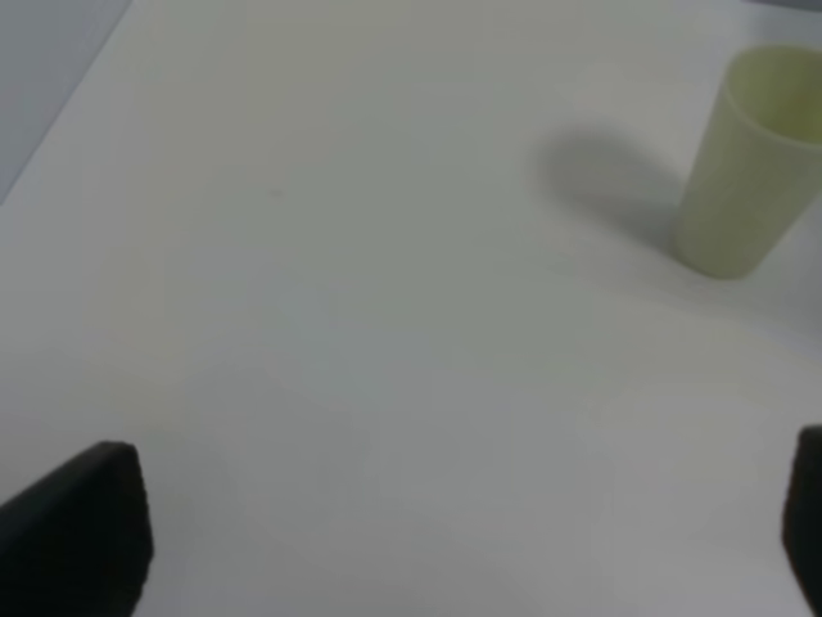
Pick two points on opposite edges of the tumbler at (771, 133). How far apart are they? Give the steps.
Physical size ≈ 12.9 cm
Edges: (721, 279), (802, 48)
Apparent size = √((802 − 721)² + (279 − 48)²) = 245 px
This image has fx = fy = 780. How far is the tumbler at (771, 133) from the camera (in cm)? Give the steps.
Depth = focal length × physical size ÷ apparent size = 780 × 12.9 ÷ 245 = 41.1 cm
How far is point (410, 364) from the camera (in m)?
0.410
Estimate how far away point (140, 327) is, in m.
0.420
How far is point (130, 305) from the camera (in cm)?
42.9
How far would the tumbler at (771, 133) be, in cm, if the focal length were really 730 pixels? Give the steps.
Depth = focal length × physical size ÷ apparent size = 730 × 12.9 ÷ 245 = 38.4 cm
